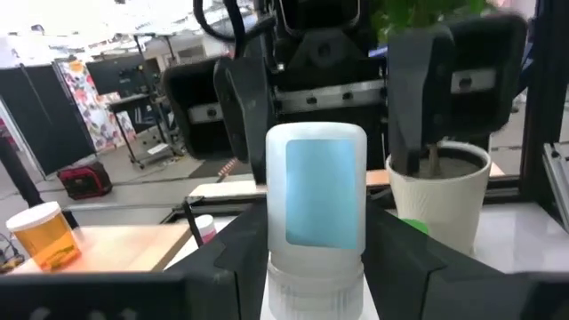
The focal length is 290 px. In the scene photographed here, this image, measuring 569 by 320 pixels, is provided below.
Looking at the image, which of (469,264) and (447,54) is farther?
(447,54)

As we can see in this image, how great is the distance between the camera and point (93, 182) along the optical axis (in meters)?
3.189

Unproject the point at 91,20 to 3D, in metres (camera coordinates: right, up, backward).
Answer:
(-2.976, 2.166, -4.324)

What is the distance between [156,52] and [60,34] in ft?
4.342

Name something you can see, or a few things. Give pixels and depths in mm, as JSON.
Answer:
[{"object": "bottle", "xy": [316, 192], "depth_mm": 85}]

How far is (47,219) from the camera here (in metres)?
0.302

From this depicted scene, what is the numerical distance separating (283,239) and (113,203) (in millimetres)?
3446

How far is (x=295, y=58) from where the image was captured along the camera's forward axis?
6.31 inches

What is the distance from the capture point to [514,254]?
38.8cm

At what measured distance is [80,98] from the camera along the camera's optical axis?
4.446 meters

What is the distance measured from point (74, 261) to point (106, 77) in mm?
4057

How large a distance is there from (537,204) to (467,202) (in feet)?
0.735

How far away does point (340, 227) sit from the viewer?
85mm

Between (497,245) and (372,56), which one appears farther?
(497,245)

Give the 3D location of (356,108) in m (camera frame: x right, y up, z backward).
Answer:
(0.039, 0.030, -0.162)

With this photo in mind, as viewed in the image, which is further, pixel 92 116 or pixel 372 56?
pixel 92 116

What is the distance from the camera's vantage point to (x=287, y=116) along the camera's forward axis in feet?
0.542

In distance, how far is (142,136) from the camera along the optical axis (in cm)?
444.7
